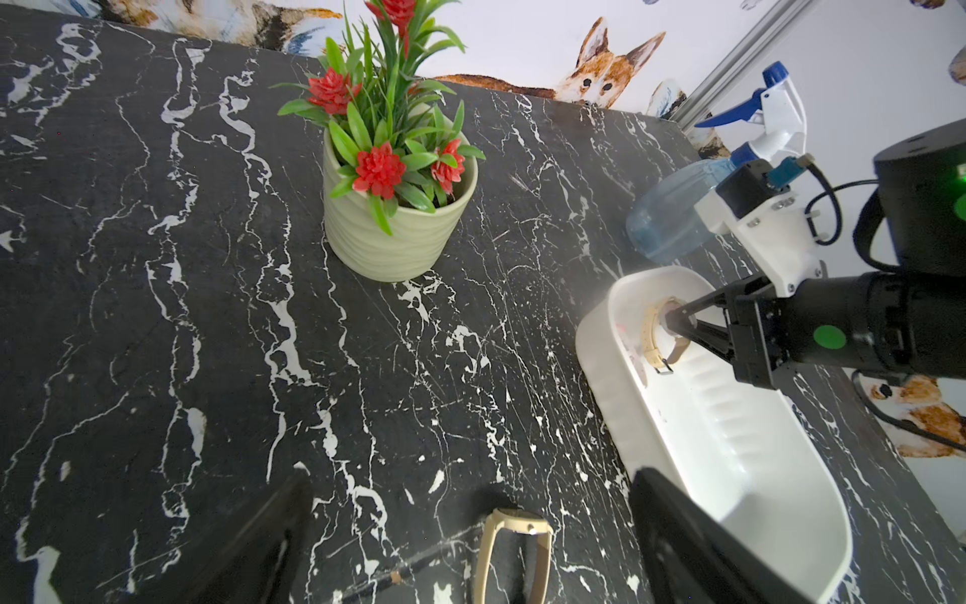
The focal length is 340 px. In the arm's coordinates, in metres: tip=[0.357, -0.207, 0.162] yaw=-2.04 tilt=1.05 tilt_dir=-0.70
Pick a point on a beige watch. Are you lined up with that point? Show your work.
Beige watch: at (649, 338)
Spot straight below the gripper: (386, 498)
Gap right in the picture: about 0.246 m
Gap up in the picture: about 0.134 m
Picture right, in the arm's axes = (cos(yaw), sin(yaw)) = (cos(-2.04), sin(-2.04)) = (-0.452, -0.892)
Picture up, in the arm's axes = (-sin(yaw), cos(yaw)) = (0.892, -0.452)
Move = gap right * picture right + gap up * picture up = 0.246 * (-0.452, -0.892) + 0.134 * (0.892, -0.452) = (0.008, -0.280) m
Target = tip + move = (0.357, -0.207) + (0.008, -0.280) = (0.365, -0.487) m
Distance to move = sqrt(0.008^2 + (-0.280)^2) = 0.280 m
Lined up (within 0.02 m)? 0.280 >= 0.02, so no
